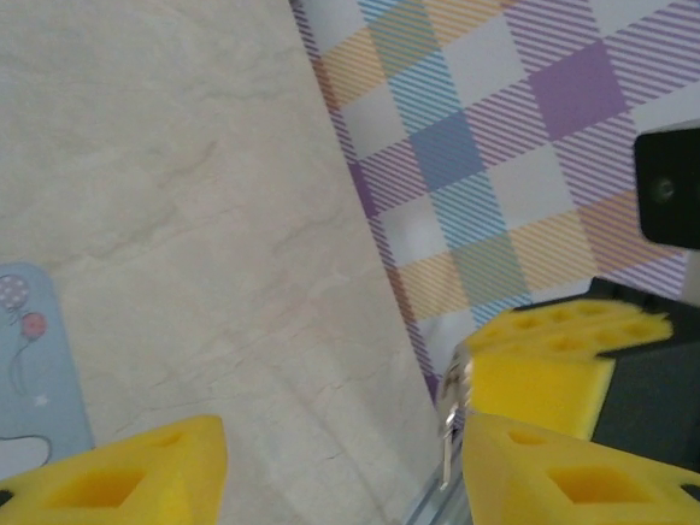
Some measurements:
What's the depth of the spot at pixel (196,296) in this frame (centimeters)? Leave out the unit.
40.7
how far between the spot at pixel (330,452) and the spot at pixel (329,147)
Report lengths in centimeters. Leave out the unit.
39.1
Let me know the depth of the spot at pixel (330,452). Report lengths in centimeters. Leave out the unit.
48.5
For this image, determine the depth of the spot at pixel (329,147). Report lengths in centimeters. Leave out the unit.
65.2
So is the spot at pixel (486,84) further from the camera than 30 cm, would you say? Return a boolean.
True
How far is the spot at pixel (513,222) from where the picture was taken (centimeters)? Leave out the unit.
63.9
Which is nearer to us in this shot, the spot at pixel (194,494) or the spot at pixel (695,169)?
spot at pixel (194,494)
